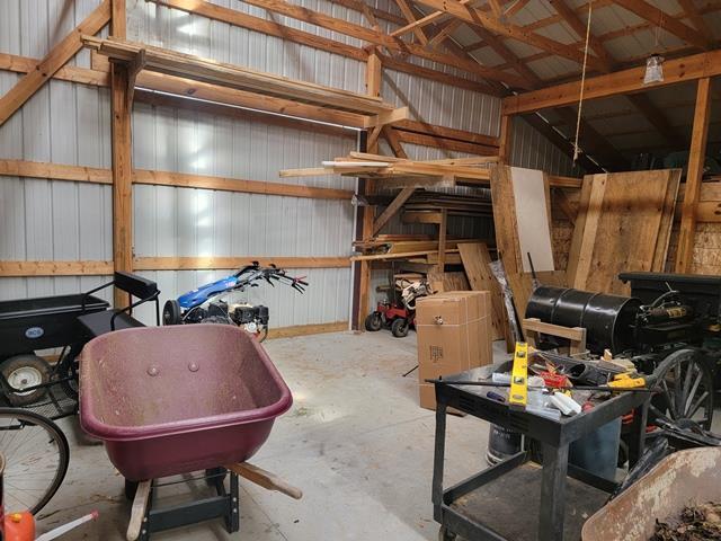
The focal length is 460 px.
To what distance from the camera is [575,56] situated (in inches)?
205

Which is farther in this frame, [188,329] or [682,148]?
[682,148]

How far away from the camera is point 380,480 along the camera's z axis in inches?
97.0

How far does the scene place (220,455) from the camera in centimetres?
161

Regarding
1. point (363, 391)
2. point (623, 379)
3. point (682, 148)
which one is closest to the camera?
point (623, 379)

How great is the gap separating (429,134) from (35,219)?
14.8 feet

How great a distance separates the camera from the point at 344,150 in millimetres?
5527

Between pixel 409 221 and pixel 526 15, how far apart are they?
8.96ft

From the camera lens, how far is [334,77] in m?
5.30

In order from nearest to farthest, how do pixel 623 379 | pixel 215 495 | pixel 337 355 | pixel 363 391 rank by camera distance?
pixel 623 379 → pixel 215 495 → pixel 363 391 → pixel 337 355

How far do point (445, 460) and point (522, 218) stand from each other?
10.9 ft

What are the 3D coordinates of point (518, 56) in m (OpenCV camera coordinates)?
(2.08, -2.81, 6.10)

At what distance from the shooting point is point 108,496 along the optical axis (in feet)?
7.29

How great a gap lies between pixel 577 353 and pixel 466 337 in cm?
72

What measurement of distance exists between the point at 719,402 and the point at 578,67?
4203mm

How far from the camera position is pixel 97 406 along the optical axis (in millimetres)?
1658

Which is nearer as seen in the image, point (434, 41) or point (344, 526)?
point (344, 526)

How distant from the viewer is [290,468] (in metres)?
2.56

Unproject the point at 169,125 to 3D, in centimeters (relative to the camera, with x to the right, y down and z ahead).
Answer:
(-180, -137, 438)

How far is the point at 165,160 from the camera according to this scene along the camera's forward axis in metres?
4.40

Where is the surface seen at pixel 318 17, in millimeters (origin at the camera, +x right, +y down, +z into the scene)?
(-424, -2540, 4660)

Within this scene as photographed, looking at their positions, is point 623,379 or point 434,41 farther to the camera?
point 434,41

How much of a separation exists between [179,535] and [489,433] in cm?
181
